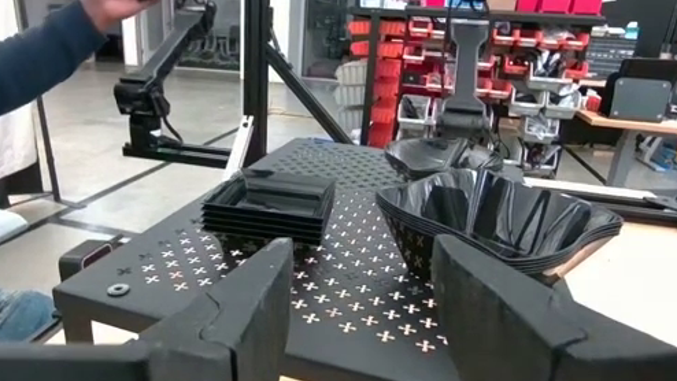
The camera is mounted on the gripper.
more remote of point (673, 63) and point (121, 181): point (121, 181)
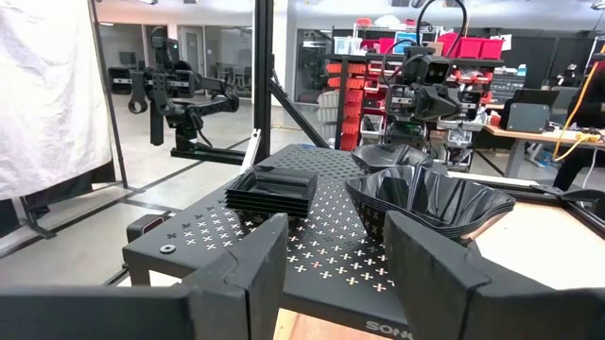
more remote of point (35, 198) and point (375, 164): point (35, 198)
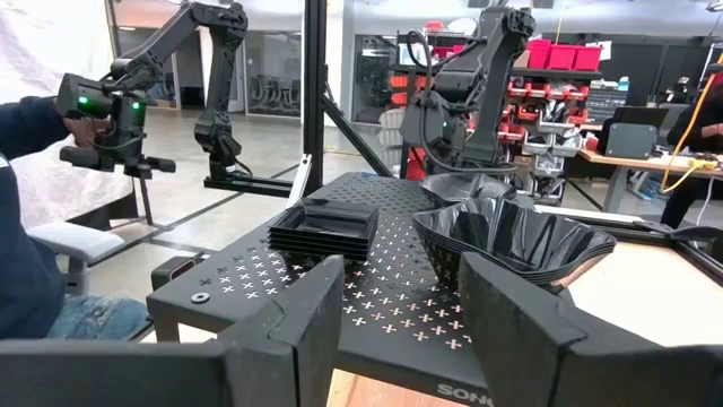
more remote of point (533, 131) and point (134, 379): point (533, 131)
